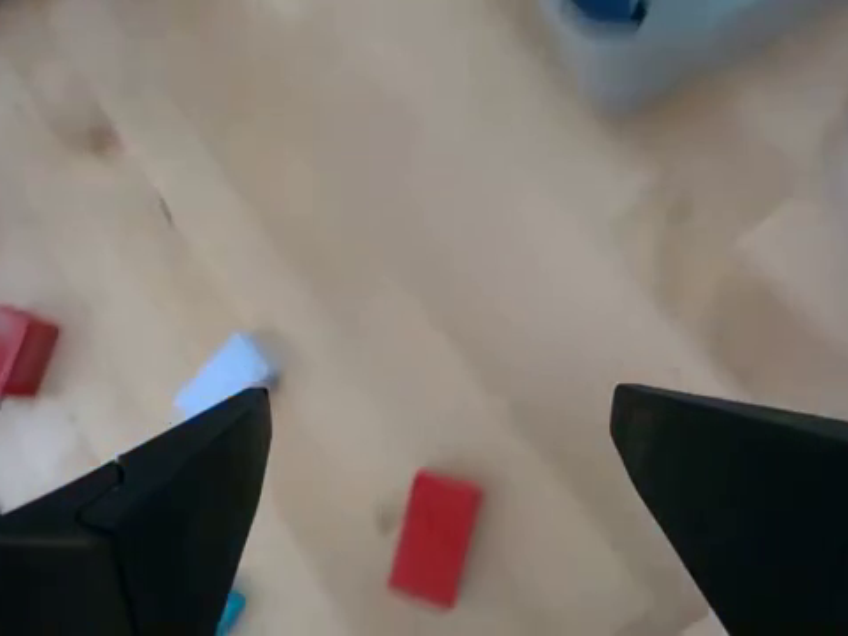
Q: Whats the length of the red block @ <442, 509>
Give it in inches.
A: 2.4 inches
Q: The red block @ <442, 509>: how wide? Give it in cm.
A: 3.3 centimeters
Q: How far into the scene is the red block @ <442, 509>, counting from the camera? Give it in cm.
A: 29.2 centimeters
